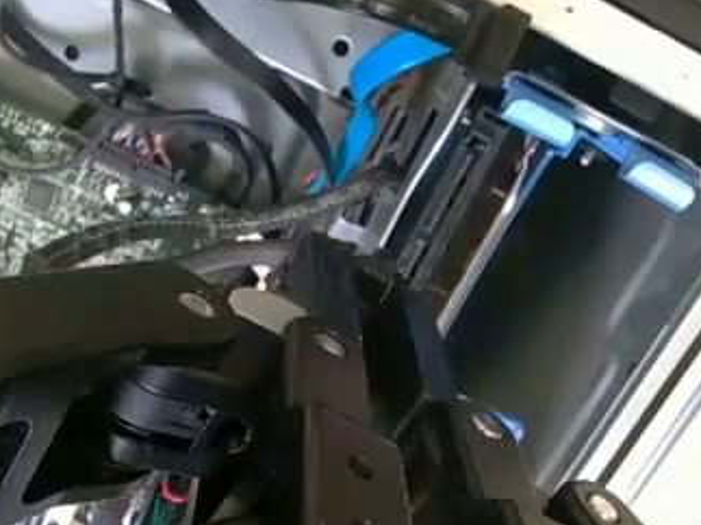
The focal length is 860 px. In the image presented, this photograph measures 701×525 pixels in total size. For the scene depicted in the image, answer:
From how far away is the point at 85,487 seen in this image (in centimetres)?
10.2

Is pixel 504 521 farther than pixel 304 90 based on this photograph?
No

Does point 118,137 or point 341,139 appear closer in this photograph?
point 341,139

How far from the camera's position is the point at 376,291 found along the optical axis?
160 millimetres

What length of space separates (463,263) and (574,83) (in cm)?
4.9

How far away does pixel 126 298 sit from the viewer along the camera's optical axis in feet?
0.346

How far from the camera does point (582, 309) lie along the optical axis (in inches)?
10.21

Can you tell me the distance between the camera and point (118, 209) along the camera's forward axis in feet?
1.115

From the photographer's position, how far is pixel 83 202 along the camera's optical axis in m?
0.339

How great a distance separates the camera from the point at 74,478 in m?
0.101

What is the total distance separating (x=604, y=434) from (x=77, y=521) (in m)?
0.256

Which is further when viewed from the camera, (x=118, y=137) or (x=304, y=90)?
(x=118, y=137)

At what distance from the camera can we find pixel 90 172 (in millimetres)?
336

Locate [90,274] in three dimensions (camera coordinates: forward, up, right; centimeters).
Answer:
(10.5, -0.2, -3.2)

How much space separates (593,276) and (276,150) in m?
0.140

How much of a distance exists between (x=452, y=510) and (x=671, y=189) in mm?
115

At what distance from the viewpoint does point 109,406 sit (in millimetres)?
102

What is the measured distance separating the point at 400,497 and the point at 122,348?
0.036 m

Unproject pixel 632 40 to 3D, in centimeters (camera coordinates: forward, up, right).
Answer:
(18.0, 4.5, 5.7)

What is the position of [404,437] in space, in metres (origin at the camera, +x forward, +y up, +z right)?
(0.129, -0.027, 0.008)

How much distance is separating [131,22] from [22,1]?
0.136 feet

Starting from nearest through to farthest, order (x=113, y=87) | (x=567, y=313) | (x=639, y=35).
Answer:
(x=639, y=35) → (x=567, y=313) → (x=113, y=87)

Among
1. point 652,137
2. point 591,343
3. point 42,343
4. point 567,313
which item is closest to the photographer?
point 42,343
